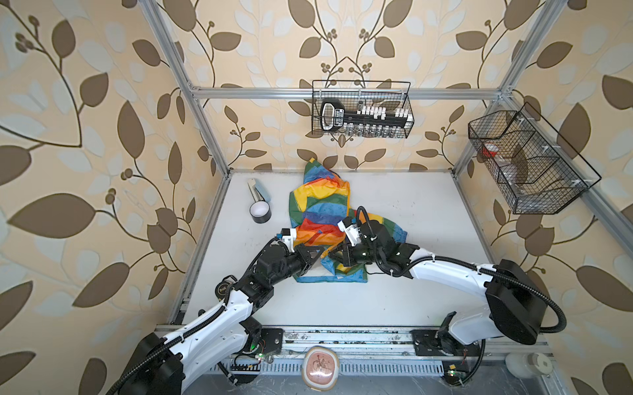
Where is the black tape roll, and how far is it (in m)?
(260, 211), 1.077 m
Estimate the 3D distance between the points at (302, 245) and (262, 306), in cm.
19.2
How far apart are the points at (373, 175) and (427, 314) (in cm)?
65.7
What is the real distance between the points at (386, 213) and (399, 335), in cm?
46.8
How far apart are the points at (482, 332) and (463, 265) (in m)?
0.19
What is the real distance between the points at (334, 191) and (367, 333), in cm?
56.8
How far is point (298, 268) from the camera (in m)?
0.70
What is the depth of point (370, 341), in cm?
76.6
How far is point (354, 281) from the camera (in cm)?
87.9
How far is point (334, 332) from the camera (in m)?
0.78
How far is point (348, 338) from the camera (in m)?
0.77
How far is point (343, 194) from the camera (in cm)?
108.8
